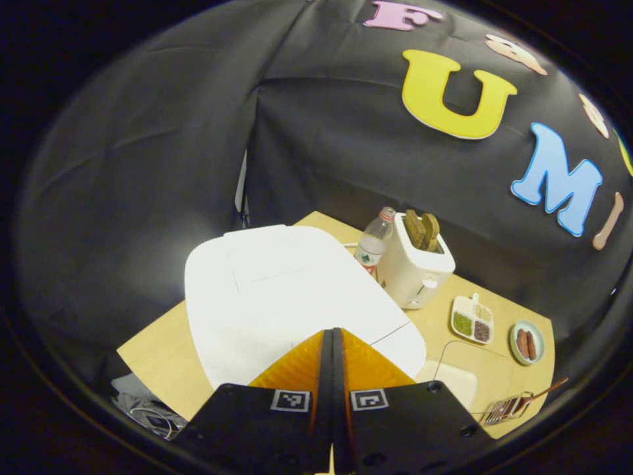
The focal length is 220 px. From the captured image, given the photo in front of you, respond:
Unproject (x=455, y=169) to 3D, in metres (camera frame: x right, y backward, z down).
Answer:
(0.398, -0.484, -0.227)

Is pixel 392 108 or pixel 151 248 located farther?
pixel 151 248

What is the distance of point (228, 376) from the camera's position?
0.475 feet

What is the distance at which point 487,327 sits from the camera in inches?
16.11

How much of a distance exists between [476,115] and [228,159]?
2.761ft

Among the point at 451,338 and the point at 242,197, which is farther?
the point at 242,197

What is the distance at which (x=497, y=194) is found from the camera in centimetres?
44.0

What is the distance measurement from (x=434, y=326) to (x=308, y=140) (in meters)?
0.76

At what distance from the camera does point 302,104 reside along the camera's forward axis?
58.7 cm

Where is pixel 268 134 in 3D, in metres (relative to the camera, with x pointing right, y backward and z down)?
(-0.190, -0.706, -0.449)

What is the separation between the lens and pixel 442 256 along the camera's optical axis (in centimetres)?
42.7

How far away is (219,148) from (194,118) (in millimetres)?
171

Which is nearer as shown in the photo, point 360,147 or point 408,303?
point 408,303

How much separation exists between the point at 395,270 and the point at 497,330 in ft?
1.46

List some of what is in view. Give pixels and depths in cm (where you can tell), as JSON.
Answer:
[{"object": "white rice cooker", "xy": [279, 297]}, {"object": "white toaster", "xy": [417, 270], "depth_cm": 40.8}, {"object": "plastic bottle", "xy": [373, 238], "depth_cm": 47.1}]

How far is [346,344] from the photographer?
11.9cm

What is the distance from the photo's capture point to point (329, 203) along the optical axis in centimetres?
76.2

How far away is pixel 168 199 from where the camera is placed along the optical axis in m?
0.59
